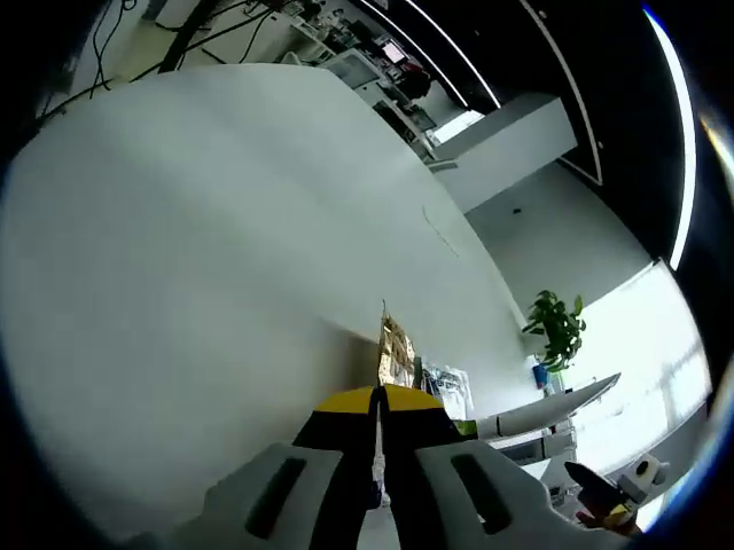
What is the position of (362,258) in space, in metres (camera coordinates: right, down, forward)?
(-0.008, -0.016, 0.229)

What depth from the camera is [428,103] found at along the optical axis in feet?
16.359

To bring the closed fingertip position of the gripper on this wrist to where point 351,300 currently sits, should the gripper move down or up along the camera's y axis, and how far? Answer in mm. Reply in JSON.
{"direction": "up", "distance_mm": 30}

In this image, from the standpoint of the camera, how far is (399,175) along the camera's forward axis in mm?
498

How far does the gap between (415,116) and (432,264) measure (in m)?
3.553

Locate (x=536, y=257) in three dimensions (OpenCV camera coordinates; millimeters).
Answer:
(2014, -219, 2486)

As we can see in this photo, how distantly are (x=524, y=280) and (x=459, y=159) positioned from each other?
63.24 inches

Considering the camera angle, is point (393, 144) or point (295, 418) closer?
point (295, 418)

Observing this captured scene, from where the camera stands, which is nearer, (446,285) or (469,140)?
(446,285)

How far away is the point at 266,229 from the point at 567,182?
4031 mm

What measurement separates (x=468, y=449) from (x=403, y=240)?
293 millimetres

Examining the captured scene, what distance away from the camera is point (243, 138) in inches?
6.69

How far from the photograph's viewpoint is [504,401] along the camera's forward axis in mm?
383

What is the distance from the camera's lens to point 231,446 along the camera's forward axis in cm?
7.4

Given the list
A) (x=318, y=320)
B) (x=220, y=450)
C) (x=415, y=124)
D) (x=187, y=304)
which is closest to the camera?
(x=220, y=450)

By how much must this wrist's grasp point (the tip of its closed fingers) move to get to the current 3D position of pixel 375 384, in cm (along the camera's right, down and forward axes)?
(0.5, 2.8, 3.8)

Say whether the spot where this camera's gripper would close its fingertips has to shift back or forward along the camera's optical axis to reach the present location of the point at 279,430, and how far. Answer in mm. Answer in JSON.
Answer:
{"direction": "back", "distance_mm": 29}

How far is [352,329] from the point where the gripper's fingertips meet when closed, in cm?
5.1

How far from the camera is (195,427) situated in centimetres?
6.6

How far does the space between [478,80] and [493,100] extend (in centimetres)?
71.5

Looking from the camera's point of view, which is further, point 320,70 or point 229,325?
point 320,70

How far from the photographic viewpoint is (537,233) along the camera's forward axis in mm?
2611

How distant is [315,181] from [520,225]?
11.194ft

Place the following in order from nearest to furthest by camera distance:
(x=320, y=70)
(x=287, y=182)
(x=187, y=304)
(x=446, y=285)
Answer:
1. (x=187, y=304)
2. (x=287, y=182)
3. (x=446, y=285)
4. (x=320, y=70)

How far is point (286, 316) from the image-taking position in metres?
0.135

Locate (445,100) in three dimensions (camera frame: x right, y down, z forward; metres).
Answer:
(1.892, -4.499, 4.853)

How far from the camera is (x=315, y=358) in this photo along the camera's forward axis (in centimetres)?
13.7
